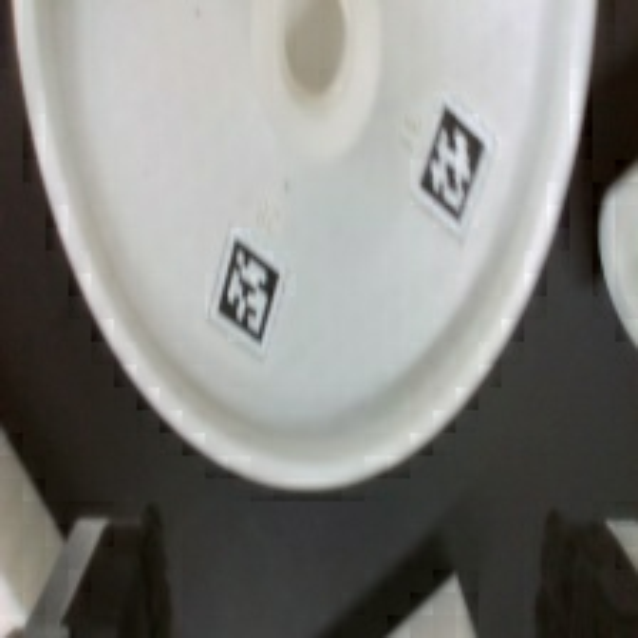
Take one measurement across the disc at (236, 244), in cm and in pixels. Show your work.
Actual span ≈ 18.4 cm
Endpoints: (66, 244), (548, 244)
Apparent span = 548 − 66 = 482 px
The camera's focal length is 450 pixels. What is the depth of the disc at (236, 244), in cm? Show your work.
Distance from the camera = focal length × actual span ÷ apparent span = 450 × 18.4 ÷ 482 = 17.2 cm
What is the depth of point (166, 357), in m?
0.19
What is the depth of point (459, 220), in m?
0.19
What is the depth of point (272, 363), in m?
0.20
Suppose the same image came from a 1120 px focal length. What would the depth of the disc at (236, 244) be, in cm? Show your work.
Distance from the camera = focal length × actual span ÷ apparent span = 1120 × 18.4 ÷ 482 = 42.8 cm
